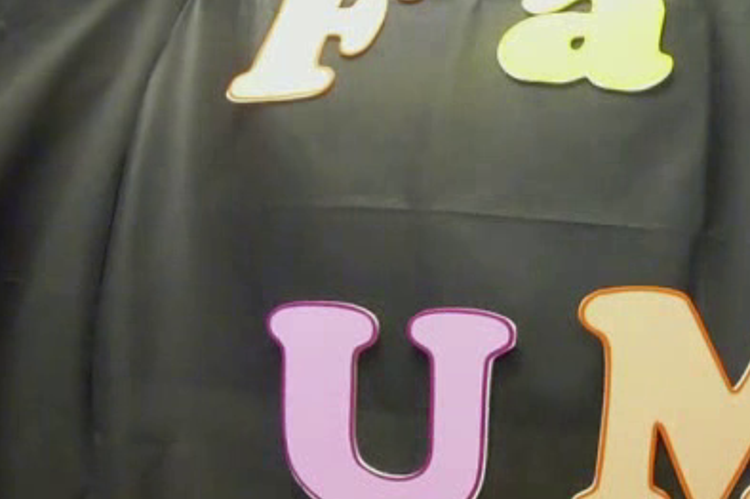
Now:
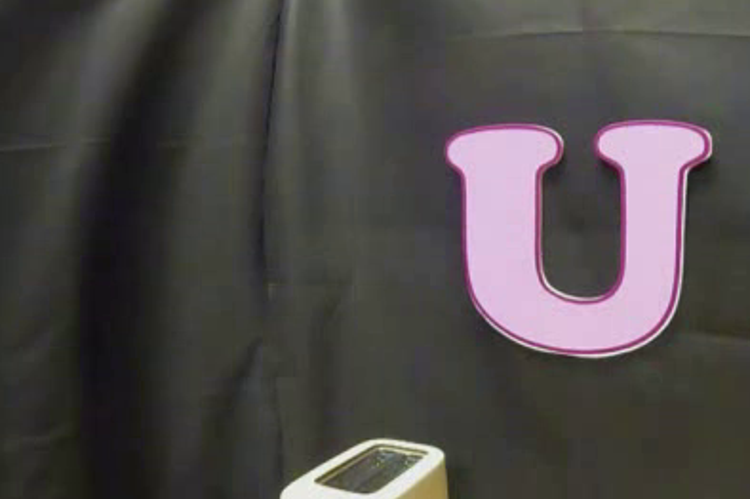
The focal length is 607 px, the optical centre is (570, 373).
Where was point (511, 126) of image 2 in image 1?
[330, 304]
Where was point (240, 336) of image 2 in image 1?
[72, 482]
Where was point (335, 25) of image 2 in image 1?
[179, 170]
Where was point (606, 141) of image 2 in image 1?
[418, 327]
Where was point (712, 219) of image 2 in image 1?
[515, 404]
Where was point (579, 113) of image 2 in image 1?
[396, 295]
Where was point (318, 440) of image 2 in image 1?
out of view
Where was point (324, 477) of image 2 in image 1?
out of view
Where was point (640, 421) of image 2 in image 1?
out of view
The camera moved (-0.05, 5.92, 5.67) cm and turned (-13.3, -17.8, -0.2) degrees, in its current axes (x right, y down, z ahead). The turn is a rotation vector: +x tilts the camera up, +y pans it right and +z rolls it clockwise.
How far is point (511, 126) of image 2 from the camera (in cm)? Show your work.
In image 1: (330, 304)
Lens distortion: too large to triangulate
Estimated depth ≈ 63.1 cm
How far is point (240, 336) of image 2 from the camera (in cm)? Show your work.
In image 1: (72, 482)
Lens distortion: too large to triangulate
Estimated depth ≈ 74.5 cm
